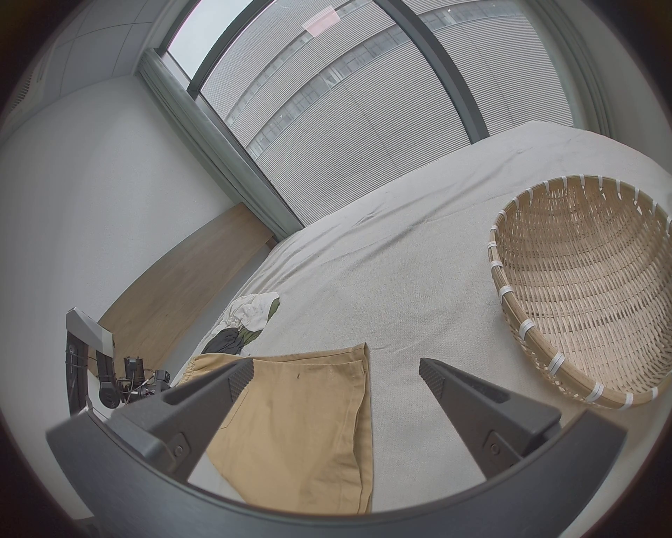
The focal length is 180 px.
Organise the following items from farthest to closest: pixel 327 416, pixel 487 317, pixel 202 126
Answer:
pixel 202 126 → pixel 327 416 → pixel 487 317

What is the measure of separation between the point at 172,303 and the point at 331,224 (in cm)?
98.1

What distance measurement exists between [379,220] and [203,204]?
131.9cm

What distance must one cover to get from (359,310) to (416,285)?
110 mm

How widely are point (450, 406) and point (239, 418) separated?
1.322 ft

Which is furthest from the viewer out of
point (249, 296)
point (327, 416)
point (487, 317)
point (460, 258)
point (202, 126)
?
point (202, 126)

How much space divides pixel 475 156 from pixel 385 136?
589 millimetres

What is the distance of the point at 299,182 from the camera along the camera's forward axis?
1270 mm

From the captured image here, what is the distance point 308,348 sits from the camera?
331 millimetres

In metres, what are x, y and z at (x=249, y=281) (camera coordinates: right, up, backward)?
(-0.541, -0.074, -1.084)

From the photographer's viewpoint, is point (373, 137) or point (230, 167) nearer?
point (373, 137)

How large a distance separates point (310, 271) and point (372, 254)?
0.788ft

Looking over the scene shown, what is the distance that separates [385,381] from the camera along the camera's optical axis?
0.199 m

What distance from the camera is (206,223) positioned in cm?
113.2

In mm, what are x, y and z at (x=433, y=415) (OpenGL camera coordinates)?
(98, -144, -135)

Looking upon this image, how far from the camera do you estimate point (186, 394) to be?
44 mm

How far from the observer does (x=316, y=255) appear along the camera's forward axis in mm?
685

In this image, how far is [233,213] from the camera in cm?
126.1

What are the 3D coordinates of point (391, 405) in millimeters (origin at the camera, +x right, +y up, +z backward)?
(64, -152, -171)

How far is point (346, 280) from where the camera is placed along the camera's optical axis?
0.431 meters

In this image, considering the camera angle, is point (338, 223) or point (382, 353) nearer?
point (382, 353)

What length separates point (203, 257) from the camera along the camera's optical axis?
993mm
